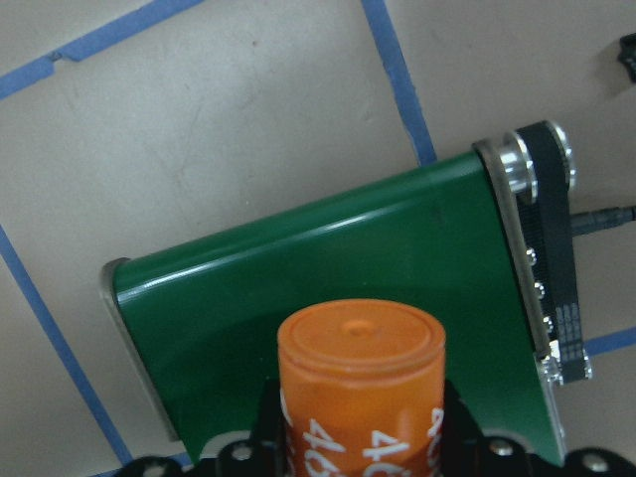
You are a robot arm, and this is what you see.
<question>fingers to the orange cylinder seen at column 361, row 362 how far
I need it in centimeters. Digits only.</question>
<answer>4.9</answer>
